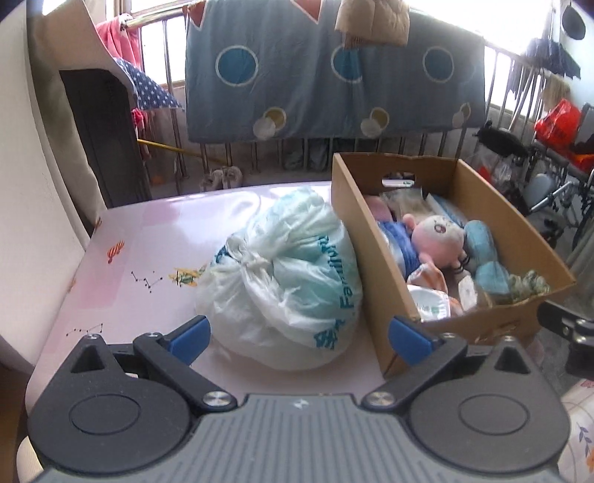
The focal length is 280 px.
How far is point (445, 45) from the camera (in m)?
1.076
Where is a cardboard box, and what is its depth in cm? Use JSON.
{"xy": [371, 256], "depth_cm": 31.6}
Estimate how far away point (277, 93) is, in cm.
127.6
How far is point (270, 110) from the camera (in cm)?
133.7
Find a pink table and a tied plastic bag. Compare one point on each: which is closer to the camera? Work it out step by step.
Pink table: pixel (123, 282), depth ≈ 42.2 cm
Tied plastic bag: pixel (286, 282), depth ≈ 31.8 cm
Depths: 31.8 < 42.2
Closer to the camera: tied plastic bag
